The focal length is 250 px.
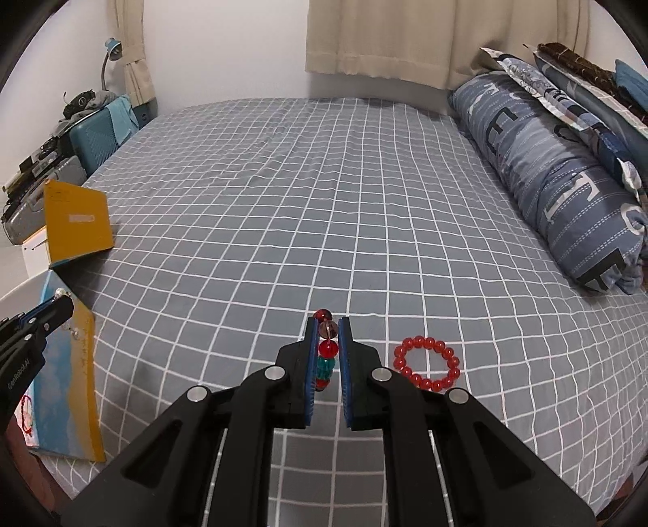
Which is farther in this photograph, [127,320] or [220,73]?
[220,73]

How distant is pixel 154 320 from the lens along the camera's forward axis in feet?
0.888

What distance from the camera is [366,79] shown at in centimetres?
80.4

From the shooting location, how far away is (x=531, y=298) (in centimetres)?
30.4

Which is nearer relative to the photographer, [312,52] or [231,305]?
[231,305]

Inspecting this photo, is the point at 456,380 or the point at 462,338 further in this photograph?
the point at 462,338

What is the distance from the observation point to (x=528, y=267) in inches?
14.25

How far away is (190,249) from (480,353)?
454 mm

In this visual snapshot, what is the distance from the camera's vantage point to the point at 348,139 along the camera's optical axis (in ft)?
2.259

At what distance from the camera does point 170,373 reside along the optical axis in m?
0.225

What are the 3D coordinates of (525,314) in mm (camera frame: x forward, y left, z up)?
(284, -290, -76)

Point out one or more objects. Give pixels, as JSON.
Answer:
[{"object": "multicoloured bead bracelet", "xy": [326, 357]}]

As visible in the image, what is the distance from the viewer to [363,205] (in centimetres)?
47.6

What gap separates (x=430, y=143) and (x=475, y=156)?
0.545 ft

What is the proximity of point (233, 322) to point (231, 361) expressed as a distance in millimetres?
52

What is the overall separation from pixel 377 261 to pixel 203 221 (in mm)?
321

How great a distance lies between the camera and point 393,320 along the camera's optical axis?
293mm

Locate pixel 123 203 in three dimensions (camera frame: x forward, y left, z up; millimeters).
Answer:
(480, 552, 162)
